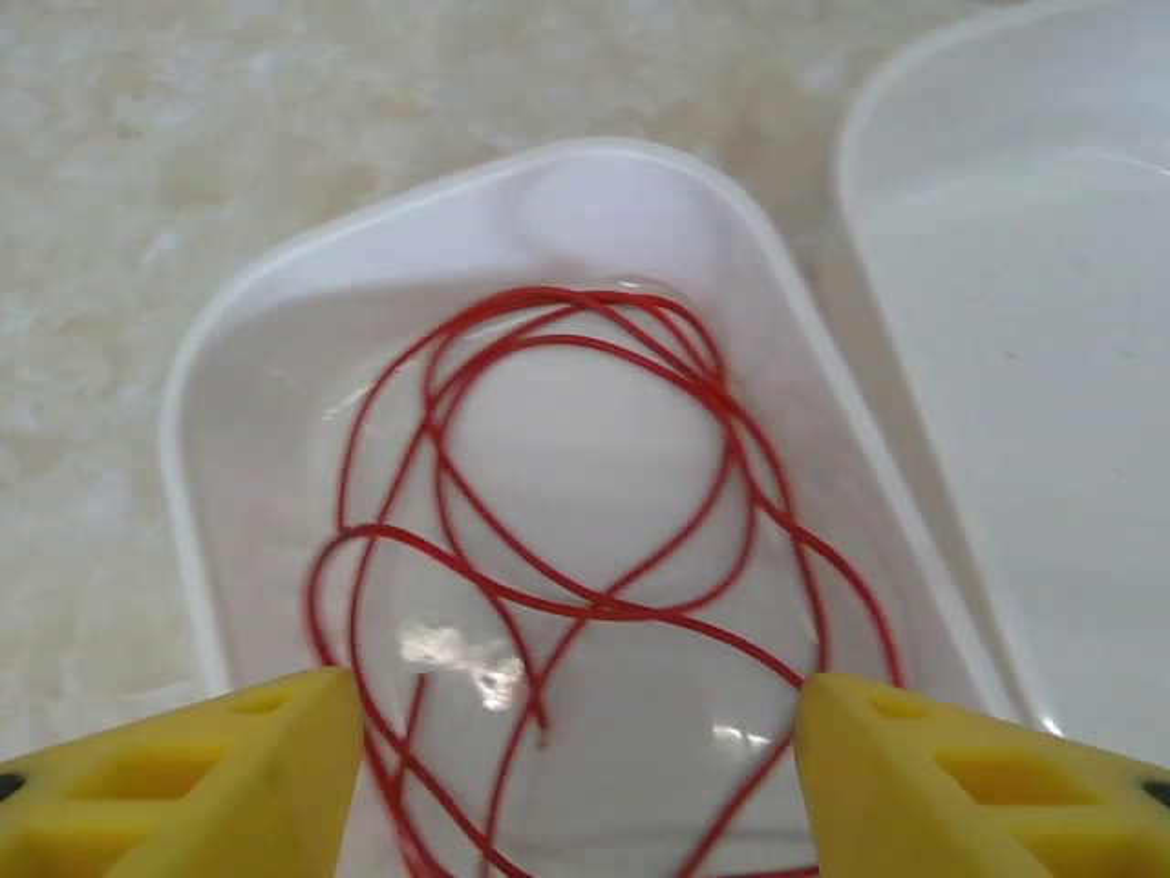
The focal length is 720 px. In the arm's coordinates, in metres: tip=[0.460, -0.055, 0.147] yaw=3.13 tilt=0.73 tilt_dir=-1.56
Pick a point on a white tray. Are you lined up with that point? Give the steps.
White tray: pixel (997, 302)
Where the gripper would land, going straight down: (585, 675)
Error right in the image ≈ 0.136 m
Error up in the image ≈ 0.118 m
Image right, in the arm's axes = (cos(yaw), sin(yaw)) = (cos(3.13), sin(3.13)) = (-1.000, 0.012)
Image up, in the arm's axes = (-sin(yaw), cos(yaw)) = (-0.012, -1.000)
Move = error right * image right + error up * image up = 0.136 * (-1.000, 0.012) + 0.118 * (-0.012, -1.000) = (-0.137, -0.116) m
New position = tip + move = (0.460, -0.055) + (-0.137, -0.116) = (0.323, -0.171) m
Distance to move = sqrt((-0.137)^2 + (-0.116)^2) = 0.180 m
Lined up (within 0.02 m)? 0.180 >= 0.02, so no
